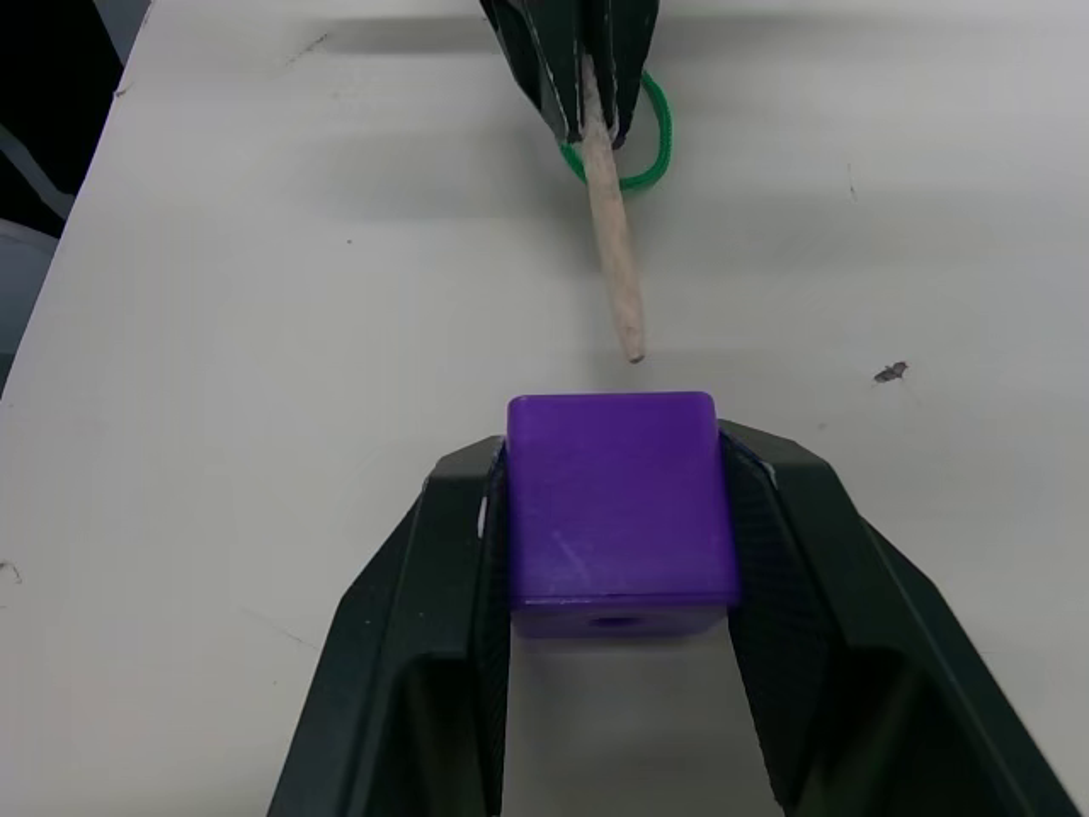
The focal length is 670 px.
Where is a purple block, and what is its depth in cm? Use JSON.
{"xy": [620, 496], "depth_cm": 8.2}
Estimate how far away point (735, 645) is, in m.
0.084
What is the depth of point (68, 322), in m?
0.125
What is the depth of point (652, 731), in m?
0.090
